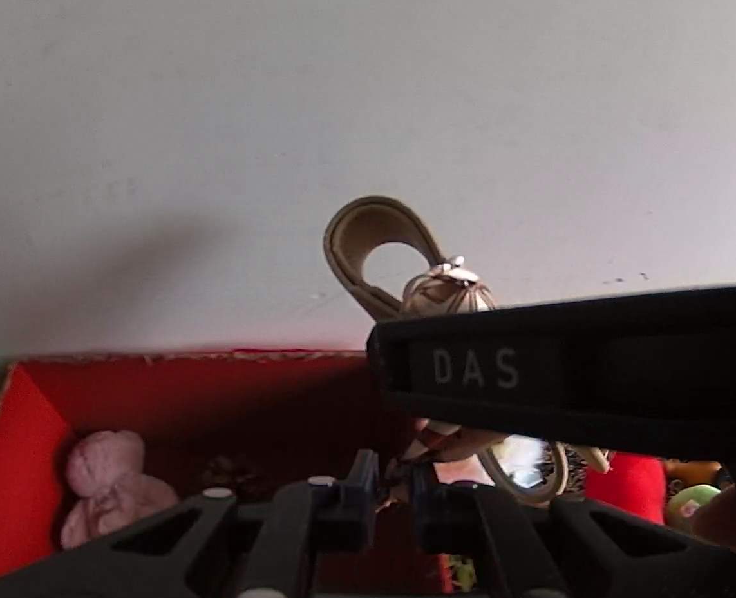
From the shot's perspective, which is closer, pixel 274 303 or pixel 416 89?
pixel 416 89

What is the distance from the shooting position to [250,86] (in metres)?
0.20

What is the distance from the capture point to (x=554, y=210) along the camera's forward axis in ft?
0.87

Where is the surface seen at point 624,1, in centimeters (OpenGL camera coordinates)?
(12.1, 15.1, -17.5)

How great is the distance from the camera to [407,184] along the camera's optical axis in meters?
0.25

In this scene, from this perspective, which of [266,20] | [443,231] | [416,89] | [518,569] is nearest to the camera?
[518,569]

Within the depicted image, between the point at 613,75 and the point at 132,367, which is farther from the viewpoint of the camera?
the point at 132,367

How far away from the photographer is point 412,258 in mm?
283

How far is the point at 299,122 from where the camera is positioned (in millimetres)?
218

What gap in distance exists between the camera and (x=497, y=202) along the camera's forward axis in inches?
10.23

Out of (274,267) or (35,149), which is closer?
(35,149)

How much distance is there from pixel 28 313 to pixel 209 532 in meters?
0.29

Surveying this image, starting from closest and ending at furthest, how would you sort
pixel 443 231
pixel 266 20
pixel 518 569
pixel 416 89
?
pixel 518 569, pixel 266 20, pixel 416 89, pixel 443 231

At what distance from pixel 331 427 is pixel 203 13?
31.1 centimetres

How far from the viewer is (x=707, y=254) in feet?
0.97

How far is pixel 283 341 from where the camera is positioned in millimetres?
323

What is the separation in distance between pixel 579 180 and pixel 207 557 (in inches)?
10.27

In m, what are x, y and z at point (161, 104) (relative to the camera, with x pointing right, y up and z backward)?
(-0.100, 0.095, -0.201)

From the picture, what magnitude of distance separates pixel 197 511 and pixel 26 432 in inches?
12.73

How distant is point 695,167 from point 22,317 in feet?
1.53

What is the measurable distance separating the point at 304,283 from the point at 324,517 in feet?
0.67

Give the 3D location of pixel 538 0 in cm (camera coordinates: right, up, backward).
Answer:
(7.5, 14.1, -17.9)

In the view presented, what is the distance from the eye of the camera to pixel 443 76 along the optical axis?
0.21 m
